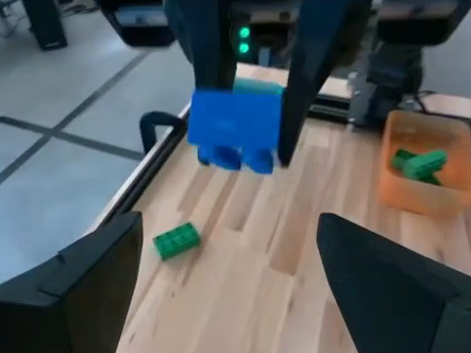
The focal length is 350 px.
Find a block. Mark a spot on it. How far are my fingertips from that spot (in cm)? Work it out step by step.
Where the fingertips would meet: pixel (237, 230), depth ~ 11.0 cm
Block: pixel (180, 239), depth ~ 50.4 cm
Forward = object depth - fingertip depth = 50.4 - 11.0 = 39.4 cm
Right of the fingertips ~ -4.7 cm
Down from the fingertips ~ 8.2 cm
Total distance = sqrt(forward**2 + right**2 + down**2) = sqrt(39.4**2 + (-4.7)**2 + 8.2**2) = 40.5 cm
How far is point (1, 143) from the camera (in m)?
2.24
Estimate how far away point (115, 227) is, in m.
0.09
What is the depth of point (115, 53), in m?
3.16
